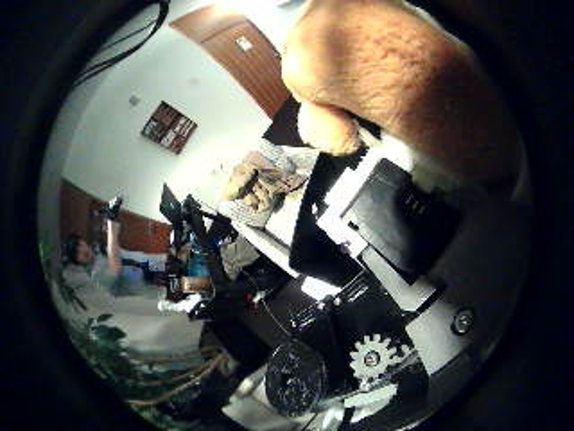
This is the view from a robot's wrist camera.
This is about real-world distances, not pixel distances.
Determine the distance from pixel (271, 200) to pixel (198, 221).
Best guess: 59.5 centimeters.
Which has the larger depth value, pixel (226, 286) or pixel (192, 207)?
Pixel (192, 207).
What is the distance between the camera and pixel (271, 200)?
Roughly 100.5 centimeters from the viewpoint.
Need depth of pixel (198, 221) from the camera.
93.4 centimeters from the camera.
